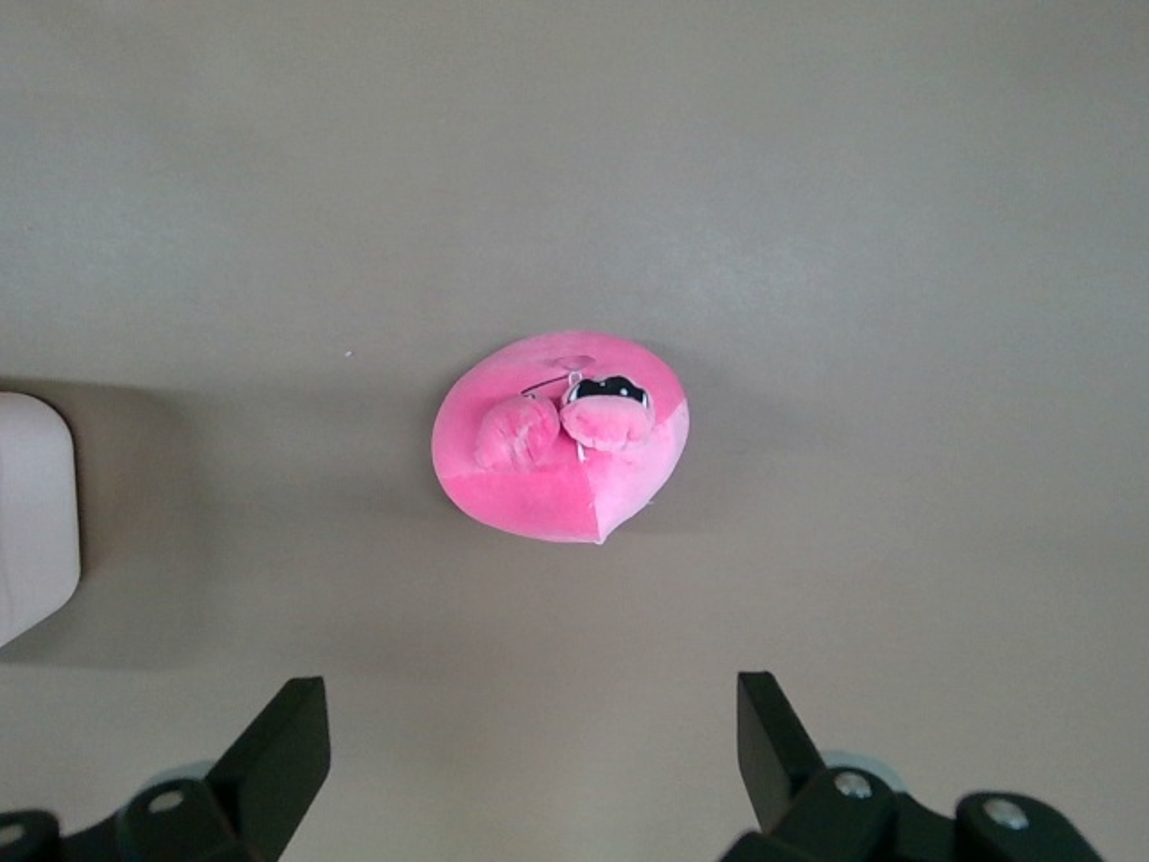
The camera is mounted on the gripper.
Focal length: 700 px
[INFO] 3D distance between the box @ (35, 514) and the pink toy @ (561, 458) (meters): 0.406
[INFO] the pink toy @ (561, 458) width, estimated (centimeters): 18.3
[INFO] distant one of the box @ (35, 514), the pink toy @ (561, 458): box
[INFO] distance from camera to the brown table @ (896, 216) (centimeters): 53.6
